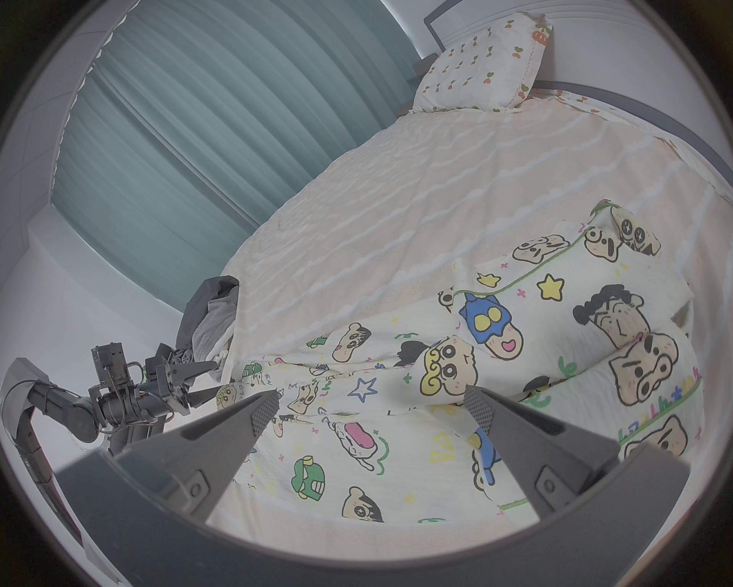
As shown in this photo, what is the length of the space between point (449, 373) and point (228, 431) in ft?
0.415

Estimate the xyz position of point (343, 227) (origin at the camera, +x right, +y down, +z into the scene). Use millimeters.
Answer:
(-48, -141, 406)

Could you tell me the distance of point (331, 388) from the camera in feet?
0.595

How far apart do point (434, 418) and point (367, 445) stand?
6.3 cm

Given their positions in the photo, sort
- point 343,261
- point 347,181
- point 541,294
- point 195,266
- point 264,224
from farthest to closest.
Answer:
1. point 195,266
2. point 264,224
3. point 347,181
4. point 343,261
5. point 541,294

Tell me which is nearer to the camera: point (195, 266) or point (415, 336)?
point (415, 336)

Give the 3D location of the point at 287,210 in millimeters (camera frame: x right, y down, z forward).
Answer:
(-413, -436, 948)

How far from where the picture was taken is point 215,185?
112.2 centimetres

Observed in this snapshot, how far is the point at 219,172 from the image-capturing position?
3.525 ft

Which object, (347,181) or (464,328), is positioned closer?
(464,328)

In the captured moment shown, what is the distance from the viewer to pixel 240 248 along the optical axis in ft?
4.171

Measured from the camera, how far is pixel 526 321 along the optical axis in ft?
0.376

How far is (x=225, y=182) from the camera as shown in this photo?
114.2cm

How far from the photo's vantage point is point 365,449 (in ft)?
0.457

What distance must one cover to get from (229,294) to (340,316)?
52.7cm

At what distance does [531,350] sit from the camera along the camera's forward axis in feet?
0.333

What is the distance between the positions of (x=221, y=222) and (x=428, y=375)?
1.814 m

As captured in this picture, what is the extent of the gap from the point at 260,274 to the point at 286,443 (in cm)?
54.2

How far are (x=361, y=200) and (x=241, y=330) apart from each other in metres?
0.426

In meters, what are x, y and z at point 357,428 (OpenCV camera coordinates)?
(-0.008, 0.115, 0.149)

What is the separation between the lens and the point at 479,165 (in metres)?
0.263

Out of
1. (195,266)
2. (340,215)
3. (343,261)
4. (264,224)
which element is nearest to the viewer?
(343,261)

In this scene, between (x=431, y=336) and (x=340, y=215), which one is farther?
(x=340, y=215)
